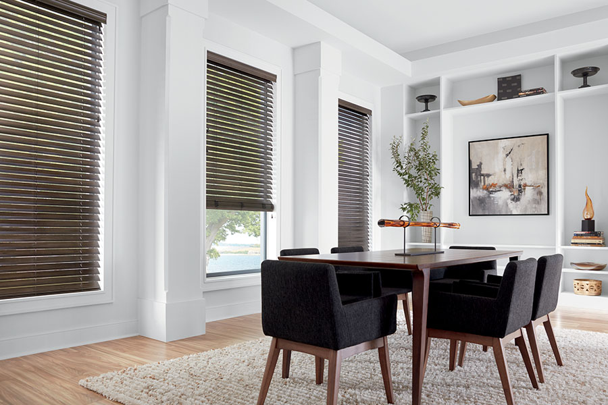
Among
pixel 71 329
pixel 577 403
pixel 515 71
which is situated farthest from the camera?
pixel 515 71

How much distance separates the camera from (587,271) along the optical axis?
201 inches

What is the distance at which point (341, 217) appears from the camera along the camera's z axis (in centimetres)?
606

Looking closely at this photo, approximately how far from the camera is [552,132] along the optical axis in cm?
568

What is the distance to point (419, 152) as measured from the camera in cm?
634

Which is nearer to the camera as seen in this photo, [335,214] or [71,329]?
[71,329]

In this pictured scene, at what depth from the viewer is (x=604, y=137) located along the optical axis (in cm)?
532

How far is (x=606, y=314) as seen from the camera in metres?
4.73

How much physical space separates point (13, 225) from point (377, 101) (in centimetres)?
487

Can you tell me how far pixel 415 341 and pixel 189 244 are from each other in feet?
6.83

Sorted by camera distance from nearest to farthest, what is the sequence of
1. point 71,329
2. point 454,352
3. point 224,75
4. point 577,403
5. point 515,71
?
point 577,403
point 454,352
point 71,329
point 224,75
point 515,71

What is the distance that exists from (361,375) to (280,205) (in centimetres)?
261

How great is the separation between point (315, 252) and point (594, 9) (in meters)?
4.20

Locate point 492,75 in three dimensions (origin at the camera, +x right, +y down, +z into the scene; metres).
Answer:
(2.41, -1.62, 6.13)

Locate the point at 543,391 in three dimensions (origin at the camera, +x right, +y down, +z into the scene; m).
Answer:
(1.23, 0.97, 2.47)

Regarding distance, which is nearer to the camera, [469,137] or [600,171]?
[600,171]

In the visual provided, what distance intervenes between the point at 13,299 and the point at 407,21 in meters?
4.71

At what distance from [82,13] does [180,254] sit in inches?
76.2

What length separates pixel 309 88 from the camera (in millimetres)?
5184

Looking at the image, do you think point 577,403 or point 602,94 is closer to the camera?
point 577,403

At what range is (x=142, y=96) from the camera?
3.87 meters

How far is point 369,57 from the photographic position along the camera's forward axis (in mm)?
5551

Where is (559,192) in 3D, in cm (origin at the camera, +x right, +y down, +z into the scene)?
(284, -12, 534)
